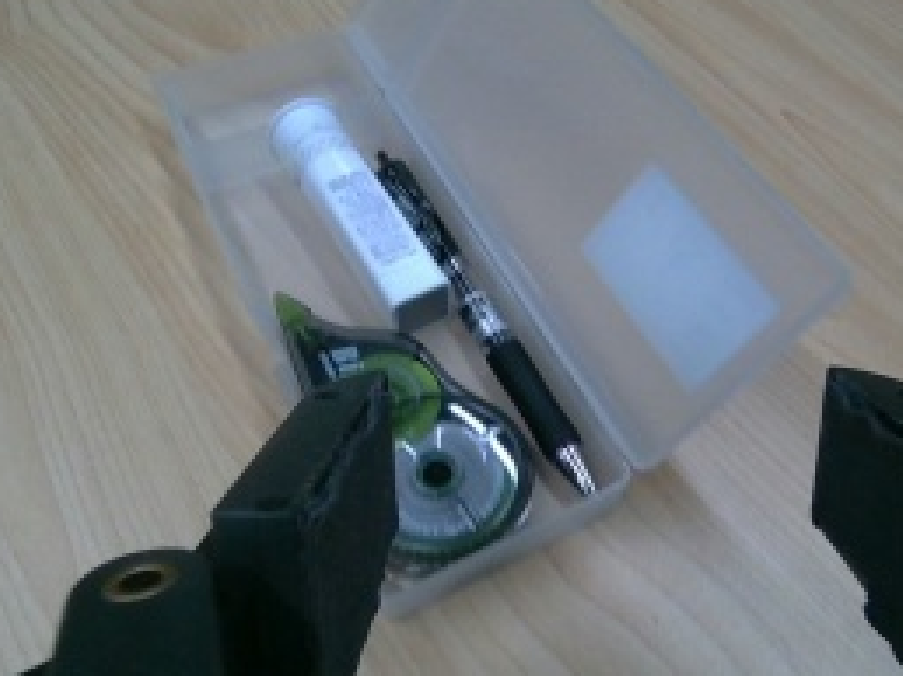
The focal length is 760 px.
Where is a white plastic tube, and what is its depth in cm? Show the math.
Pixel: (386, 250)
Edge pixels: (336, 230), (386, 196)
Span in the image = √((386 - 336)² + (230 - 196)²) = 60 px
Real span ≈ 1.9 cm
Depth = focal length · real span / span in the image = 760 · 1.9 / 60 = 24.1 cm
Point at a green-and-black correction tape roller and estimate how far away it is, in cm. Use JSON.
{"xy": [463, 460], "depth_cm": 20.2}
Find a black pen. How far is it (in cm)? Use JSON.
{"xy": [554, 432], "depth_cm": 21.8}
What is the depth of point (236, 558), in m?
0.07
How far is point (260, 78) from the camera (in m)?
0.29
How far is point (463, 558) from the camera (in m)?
0.19
